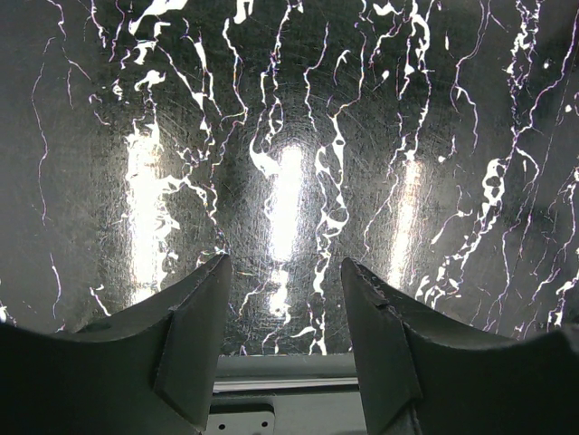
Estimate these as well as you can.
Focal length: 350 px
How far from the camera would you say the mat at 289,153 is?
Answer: Roughly 28.6 centimeters from the viewpoint.
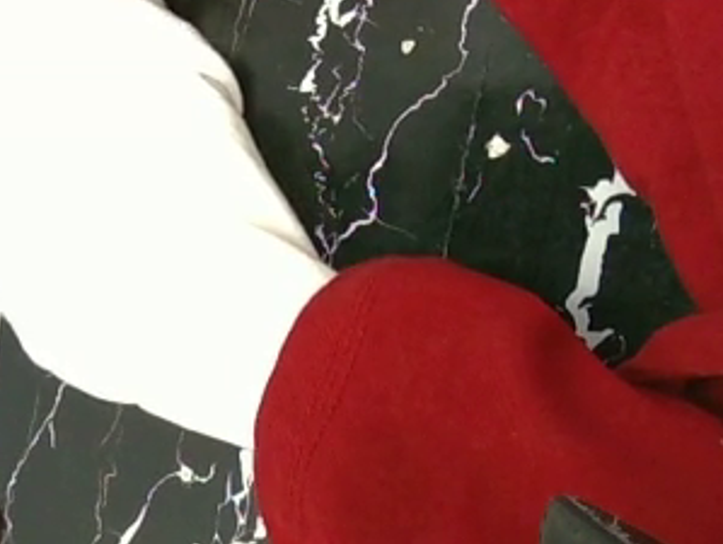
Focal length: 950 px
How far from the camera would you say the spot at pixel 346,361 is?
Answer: Roughly 23.0 centimeters from the viewpoint.
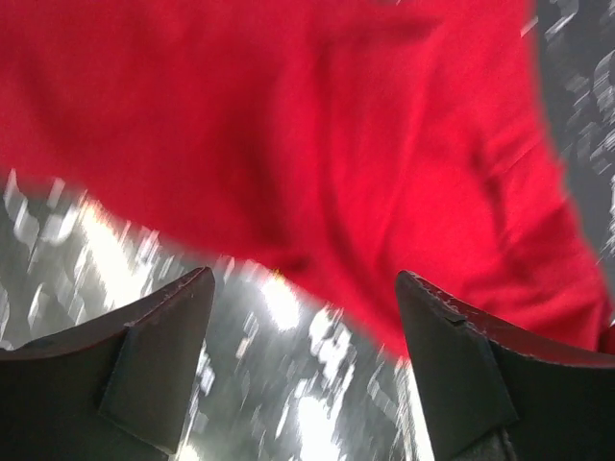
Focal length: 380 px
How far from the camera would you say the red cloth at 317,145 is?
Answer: Roughly 23.3 centimeters from the viewpoint.
